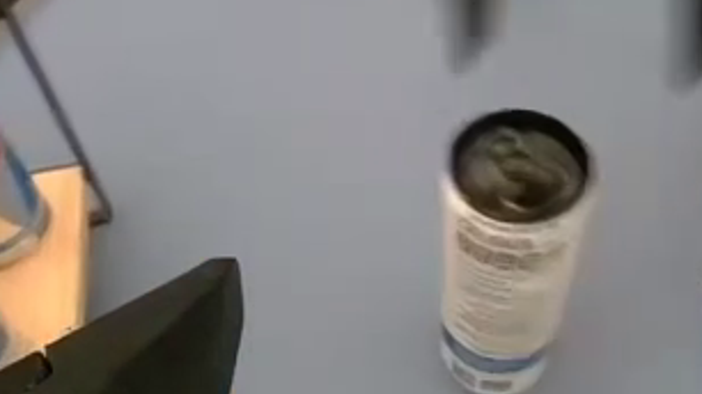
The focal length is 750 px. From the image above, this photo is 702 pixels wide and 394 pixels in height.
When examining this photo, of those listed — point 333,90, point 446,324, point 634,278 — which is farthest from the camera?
point 333,90

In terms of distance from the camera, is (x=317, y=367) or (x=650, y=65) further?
(x=650, y=65)

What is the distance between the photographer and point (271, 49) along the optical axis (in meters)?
0.569

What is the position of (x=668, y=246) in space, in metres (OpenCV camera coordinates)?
(0.199, 0.031, 0.452)

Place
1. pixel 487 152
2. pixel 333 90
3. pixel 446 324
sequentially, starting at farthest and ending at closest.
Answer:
pixel 333 90 → pixel 446 324 → pixel 487 152

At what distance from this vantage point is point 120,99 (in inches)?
21.42

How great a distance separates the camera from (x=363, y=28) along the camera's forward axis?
578mm

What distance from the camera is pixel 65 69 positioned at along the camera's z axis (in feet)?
1.852

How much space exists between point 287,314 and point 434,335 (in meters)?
0.086

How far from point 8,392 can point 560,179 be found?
227 mm

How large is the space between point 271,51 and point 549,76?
0.210 metres

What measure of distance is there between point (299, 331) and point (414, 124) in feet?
0.562

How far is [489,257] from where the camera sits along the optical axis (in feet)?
0.934

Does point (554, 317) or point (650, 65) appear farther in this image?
point (650, 65)

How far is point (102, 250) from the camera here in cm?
47.2

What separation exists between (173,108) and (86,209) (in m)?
0.127

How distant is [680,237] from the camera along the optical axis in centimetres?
45.4

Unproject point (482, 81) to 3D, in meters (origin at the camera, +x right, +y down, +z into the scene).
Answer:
(0.098, -0.085, 0.538)

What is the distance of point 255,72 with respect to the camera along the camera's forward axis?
1.817 ft

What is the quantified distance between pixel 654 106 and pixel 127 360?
50.9cm

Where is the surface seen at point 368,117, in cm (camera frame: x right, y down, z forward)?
(1.3, -5.6, 52.5)

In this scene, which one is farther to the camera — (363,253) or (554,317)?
(363,253)

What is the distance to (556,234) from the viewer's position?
269 millimetres
